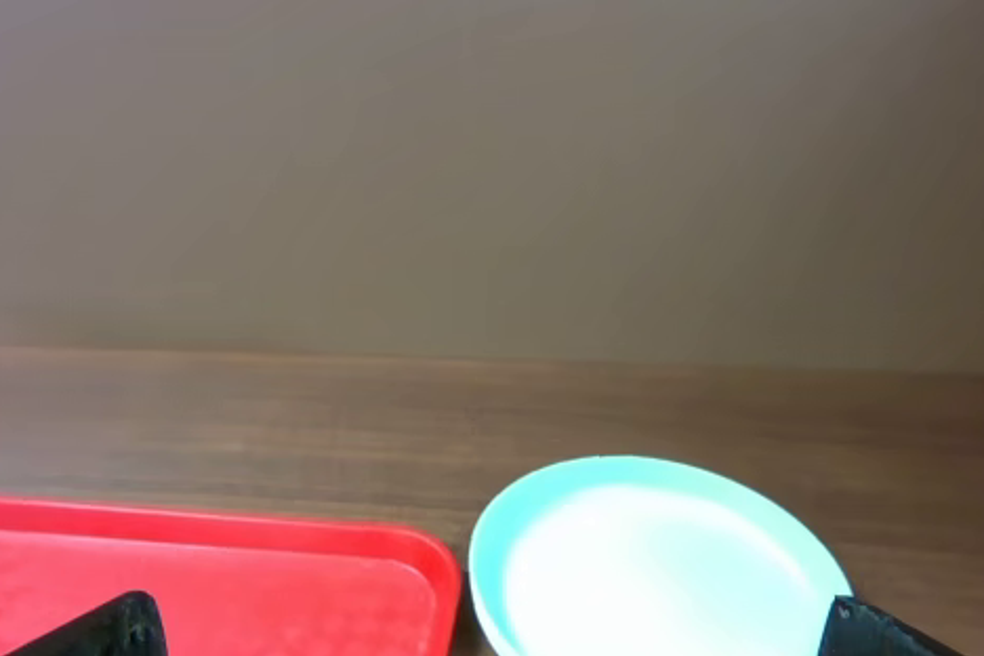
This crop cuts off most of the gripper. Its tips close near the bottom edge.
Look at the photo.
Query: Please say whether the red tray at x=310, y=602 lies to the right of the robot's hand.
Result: no
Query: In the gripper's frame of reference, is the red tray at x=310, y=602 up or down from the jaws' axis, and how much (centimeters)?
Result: down by 18.4 centimeters
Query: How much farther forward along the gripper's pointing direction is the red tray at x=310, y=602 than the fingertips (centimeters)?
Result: ~20.2 centimeters
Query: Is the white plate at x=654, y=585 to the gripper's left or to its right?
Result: right
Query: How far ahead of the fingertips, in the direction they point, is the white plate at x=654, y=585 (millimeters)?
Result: ~209 millimeters
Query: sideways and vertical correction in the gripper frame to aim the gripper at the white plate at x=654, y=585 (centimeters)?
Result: right by 8.4 centimeters / down by 17.8 centimeters
